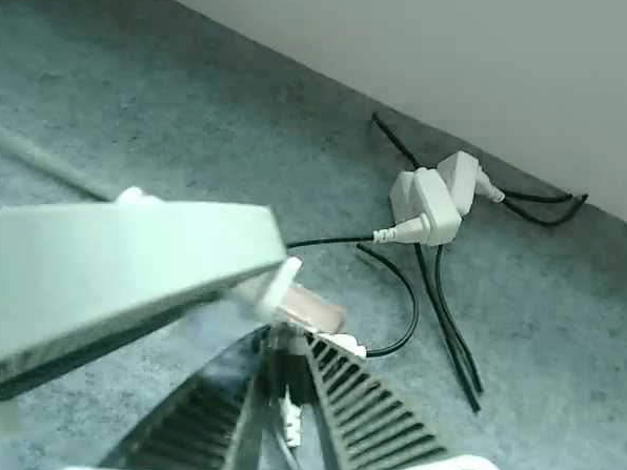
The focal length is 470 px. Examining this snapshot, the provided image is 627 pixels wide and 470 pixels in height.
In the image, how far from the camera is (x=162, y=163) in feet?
1.16

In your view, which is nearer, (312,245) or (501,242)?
(312,245)

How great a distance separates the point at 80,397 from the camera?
0.25 metres

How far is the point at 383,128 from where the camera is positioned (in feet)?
1.39

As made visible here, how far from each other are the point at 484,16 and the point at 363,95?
0.12 metres

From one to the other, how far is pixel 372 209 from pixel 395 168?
0.06 m

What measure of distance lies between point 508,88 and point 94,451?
40.6 centimetres

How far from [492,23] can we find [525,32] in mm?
27

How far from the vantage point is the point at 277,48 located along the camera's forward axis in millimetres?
488

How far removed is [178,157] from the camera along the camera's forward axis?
1.186 ft

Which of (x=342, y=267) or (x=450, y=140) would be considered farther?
(x=450, y=140)

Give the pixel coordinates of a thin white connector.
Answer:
(290, 411)

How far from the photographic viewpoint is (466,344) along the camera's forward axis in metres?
0.31

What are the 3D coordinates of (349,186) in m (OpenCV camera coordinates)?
(0.029, -0.039, 0.378)

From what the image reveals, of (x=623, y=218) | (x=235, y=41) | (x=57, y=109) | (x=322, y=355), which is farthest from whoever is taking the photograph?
(x=235, y=41)

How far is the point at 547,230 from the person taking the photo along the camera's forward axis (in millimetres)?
390

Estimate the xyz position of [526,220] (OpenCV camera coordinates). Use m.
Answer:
(0.179, -0.012, 0.393)

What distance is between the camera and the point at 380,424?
8.9 centimetres
